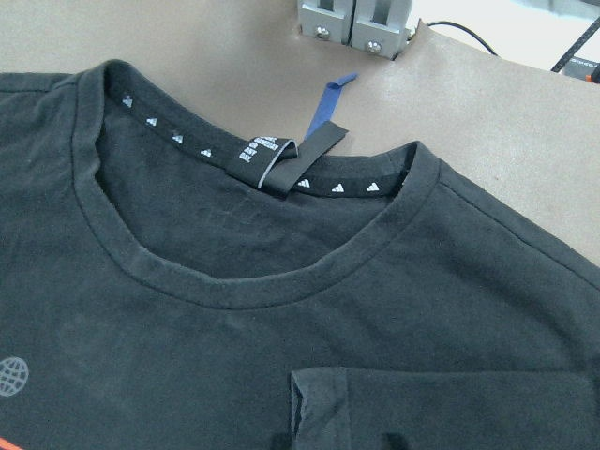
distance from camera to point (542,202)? Roughly 0.242 metres.
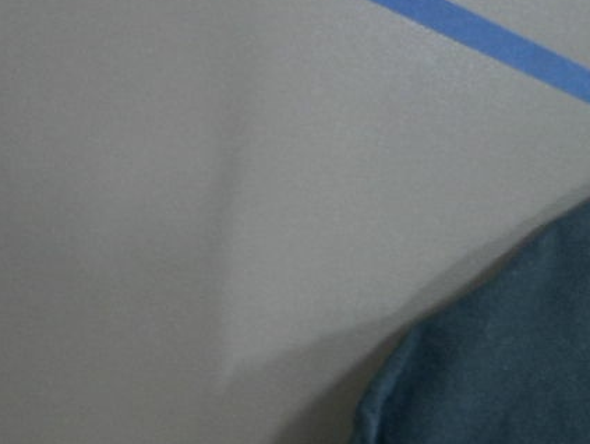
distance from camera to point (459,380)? Roughly 0.186 metres.
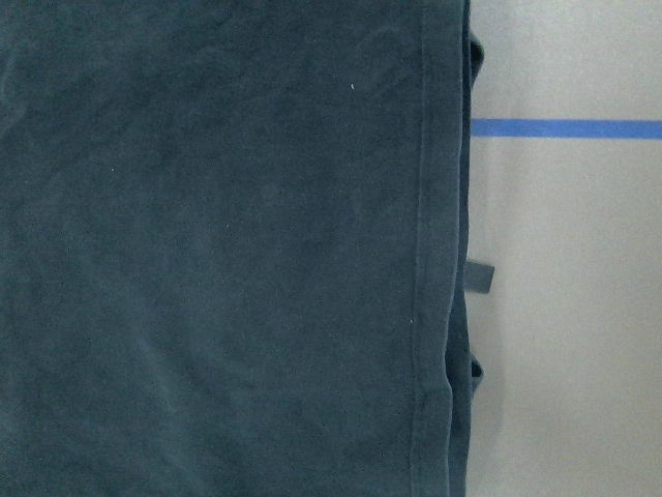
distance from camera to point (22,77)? Roughly 0.285 metres.
